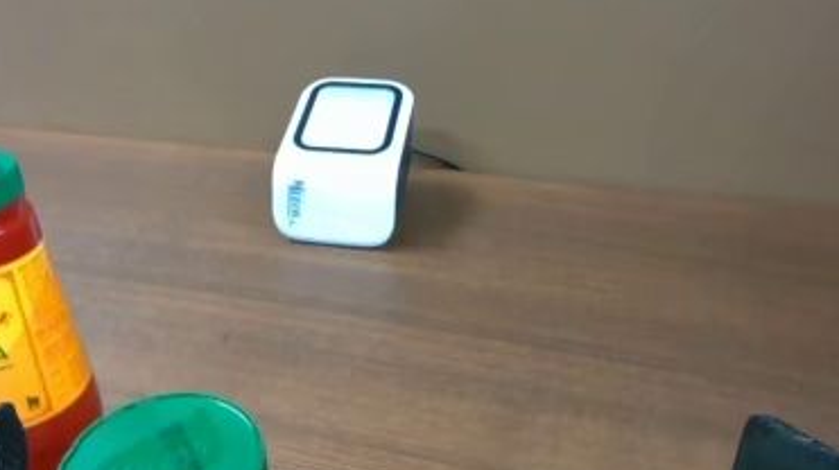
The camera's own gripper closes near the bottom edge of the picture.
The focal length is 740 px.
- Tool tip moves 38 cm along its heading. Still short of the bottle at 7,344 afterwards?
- Nope
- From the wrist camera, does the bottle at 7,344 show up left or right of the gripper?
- The bottle at 7,344? left.
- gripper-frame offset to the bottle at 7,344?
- Move the gripper 14.5 cm left, 10.3 cm down and 15.7 cm forward.
